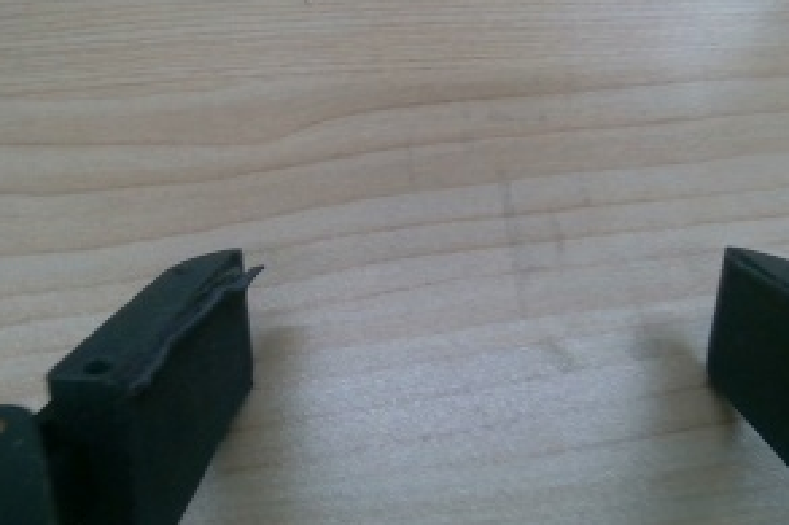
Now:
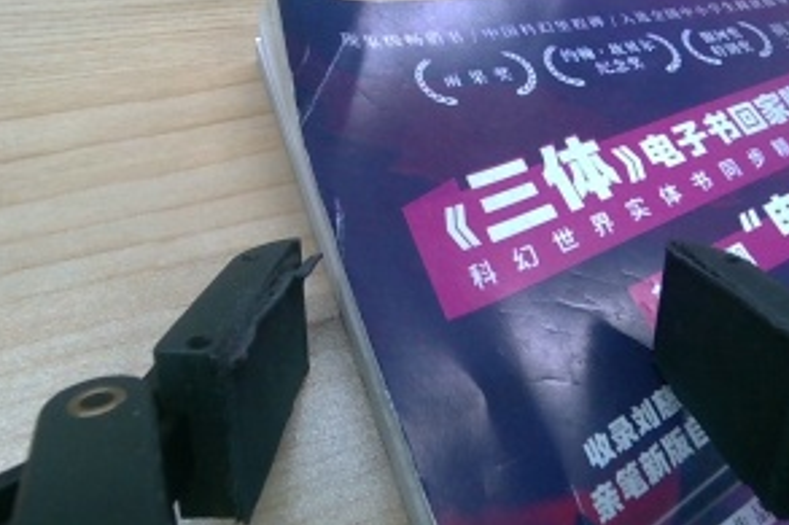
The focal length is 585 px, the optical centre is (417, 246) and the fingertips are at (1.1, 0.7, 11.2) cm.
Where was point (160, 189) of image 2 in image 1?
out of view
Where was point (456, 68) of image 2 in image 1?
out of view
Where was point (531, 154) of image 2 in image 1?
out of view
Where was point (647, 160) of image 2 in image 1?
out of view
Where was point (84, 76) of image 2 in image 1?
[697, 50]
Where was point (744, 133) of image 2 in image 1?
out of view
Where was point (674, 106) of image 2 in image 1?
out of view
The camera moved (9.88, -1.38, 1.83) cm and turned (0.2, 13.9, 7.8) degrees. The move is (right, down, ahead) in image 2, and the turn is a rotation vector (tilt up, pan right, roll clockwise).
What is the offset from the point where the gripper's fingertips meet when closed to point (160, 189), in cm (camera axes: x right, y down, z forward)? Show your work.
Same point in image 1: out of view, so can't triangulate
Estimated depth ≈ 11.9 cm
Right of the camera = (x - centre x) · depth / focal length = (160 - 417) · 11.9 / 585 = -5.2 cm
Down from the camera = (y - centre y) · depth / focal length = (189 - 246) · 11.9 / 585 = -1.2 cm
From the fingertips = (right, down, depth) - fingertips = (-5.2, -1.2, 11.9) - (1.1, 0.7, 11.2) = (-6.3, -1.9, 0.7) cm
Between the fingers? no
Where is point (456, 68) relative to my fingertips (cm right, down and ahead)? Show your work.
Same point in image 1: out of view, so can't triangulate
Estimated depth ≈ 11.9 cm
Right of the camera = (x - centre x) · depth / focal length = (456 - 417) · 11.9 / 585 = 0.8 cm
Down from the camera = (y - centre y) · depth / focal length = (68 - 246) · 11.9 / 585 = -3.6 cm
From the fingertips = (right, down, depth) - fingertips = (0.8, -3.6, 11.9) - (1.1, 0.7, 11.2) = (-0.3, -4.3, 0.7) cm
Between the fingers? no
